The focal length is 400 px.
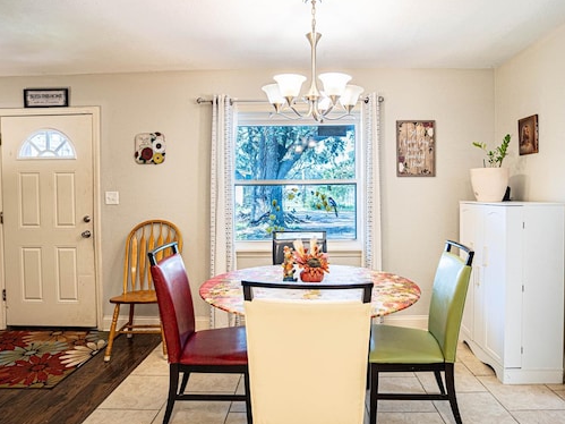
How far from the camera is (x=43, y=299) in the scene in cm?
389

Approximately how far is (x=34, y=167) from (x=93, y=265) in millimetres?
1073

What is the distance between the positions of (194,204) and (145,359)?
1342 mm

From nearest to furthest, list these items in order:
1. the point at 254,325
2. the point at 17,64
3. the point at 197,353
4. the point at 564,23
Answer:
the point at 254,325
the point at 197,353
the point at 564,23
the point at 17,64

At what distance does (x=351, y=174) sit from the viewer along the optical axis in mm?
3820

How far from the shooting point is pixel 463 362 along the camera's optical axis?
296cm

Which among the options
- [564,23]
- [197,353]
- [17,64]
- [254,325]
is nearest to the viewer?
[254,325]

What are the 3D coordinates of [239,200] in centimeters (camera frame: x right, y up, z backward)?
(-41, 12, -389)

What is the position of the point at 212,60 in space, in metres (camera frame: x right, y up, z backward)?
(-0.59, 1.27, -3.36)

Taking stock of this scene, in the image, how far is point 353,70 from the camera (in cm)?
356

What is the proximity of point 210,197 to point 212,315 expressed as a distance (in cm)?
105

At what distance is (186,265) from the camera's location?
3733 millimetres

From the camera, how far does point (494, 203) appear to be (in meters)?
2.74

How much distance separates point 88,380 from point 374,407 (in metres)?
1.95

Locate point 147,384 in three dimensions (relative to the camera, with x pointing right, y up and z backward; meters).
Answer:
(-0.90, -1.15, -2.76)

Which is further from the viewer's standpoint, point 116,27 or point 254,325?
point 116,27

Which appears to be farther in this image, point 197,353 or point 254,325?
point 197,353

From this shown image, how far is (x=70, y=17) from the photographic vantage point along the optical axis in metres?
2.55

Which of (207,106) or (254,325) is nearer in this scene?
(254,325)

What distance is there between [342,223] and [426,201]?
804mm

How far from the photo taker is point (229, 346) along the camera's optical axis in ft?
7.02

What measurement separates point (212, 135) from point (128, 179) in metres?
0.89

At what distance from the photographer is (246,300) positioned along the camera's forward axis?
1522 millimetres
